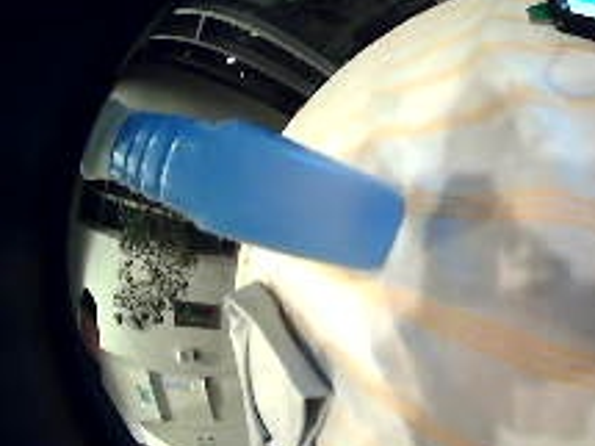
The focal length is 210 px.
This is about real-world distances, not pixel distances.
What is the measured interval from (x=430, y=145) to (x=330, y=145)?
0.18 meters

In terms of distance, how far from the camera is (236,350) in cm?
38.8

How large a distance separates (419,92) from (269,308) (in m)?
0.30

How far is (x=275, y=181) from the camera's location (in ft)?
0.33

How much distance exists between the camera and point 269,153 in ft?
0.32

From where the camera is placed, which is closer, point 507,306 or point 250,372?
point 507,306

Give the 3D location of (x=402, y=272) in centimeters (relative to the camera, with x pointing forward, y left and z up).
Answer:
(11.9, -6.4, -3.2)

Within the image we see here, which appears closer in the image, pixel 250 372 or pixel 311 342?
pixel 311 342

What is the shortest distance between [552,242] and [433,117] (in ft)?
0.41

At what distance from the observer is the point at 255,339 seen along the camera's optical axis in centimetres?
32.3

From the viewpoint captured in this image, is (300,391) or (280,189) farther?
(300,391)

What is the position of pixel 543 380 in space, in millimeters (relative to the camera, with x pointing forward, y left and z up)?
(27, -90, -67)

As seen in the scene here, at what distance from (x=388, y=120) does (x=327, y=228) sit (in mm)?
143

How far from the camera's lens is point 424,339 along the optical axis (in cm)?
9.1

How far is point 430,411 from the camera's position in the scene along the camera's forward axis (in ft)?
0.24

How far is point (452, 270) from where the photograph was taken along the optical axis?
86mm

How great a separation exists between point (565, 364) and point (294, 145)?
6.28 inches

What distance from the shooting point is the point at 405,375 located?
9.6cm

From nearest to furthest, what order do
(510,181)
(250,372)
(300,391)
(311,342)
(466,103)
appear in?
1. (510,181)
2. (466,103)
3. (300,391)
4. (311,342)
5. (250,372)

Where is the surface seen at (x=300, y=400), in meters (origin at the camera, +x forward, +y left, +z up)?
(0.157, 0.015, -0.155)

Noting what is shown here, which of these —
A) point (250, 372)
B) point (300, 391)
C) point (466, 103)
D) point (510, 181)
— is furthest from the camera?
point (250, 372)

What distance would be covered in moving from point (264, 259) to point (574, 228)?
1.482 feet

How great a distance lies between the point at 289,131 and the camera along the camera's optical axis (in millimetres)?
669
